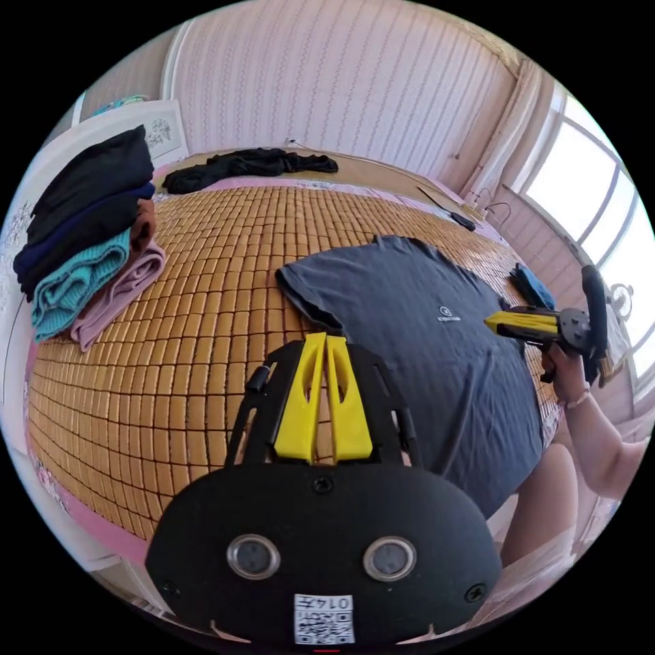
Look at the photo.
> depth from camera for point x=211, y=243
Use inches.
13.7 in
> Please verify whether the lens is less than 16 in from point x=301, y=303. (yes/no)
yes
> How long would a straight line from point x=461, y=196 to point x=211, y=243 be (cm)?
242.7 cm
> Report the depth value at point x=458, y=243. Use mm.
609 mm
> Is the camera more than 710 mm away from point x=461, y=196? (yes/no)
yes
